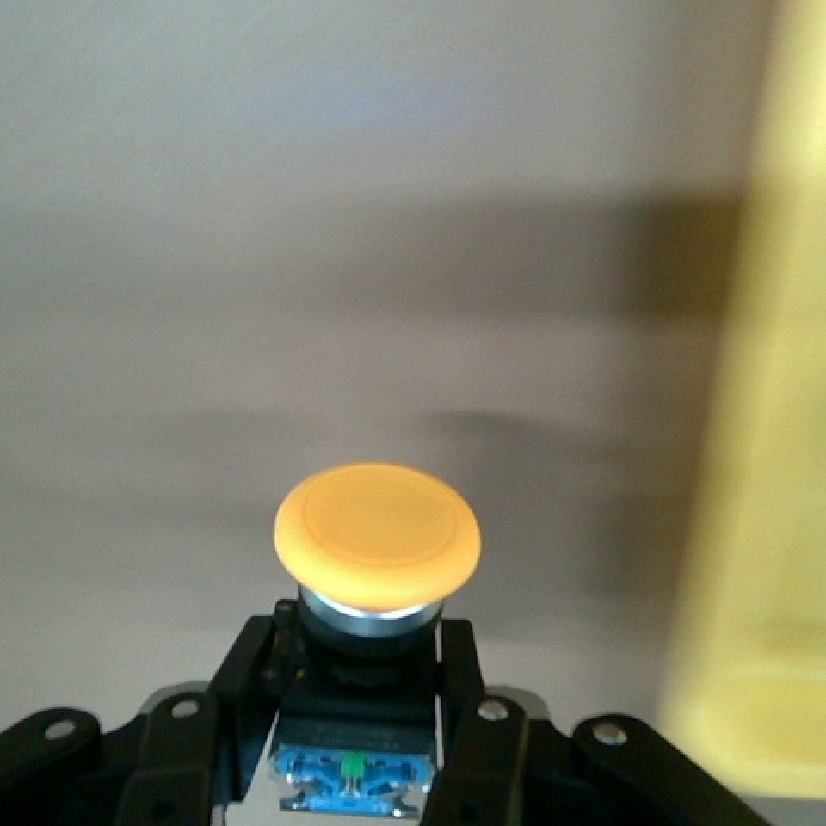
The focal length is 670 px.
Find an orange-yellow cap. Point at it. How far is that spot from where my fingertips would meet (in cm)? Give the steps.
Where the fingertips would meet: at (363, 658), depth ≈ 16.4 cm
Orange-yellow cap: at (377, 534), depth ≈ 12.7 cm
Ahead = object depth - fingertip depth = 12.7 - 16.4 = -3.7 cm
Right of the fingertips ≈ 0.5 cm
Down from the fingertips ≈ -3.7 cm
Distance = sqrt(ahead^2 + right^2 + down^2) = sqrt((-3.7)^2 + 0.5^2 + (-3.7)^2) = 5.3 cm
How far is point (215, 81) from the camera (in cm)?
16.1
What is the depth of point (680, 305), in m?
0.175
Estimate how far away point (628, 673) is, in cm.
22.6
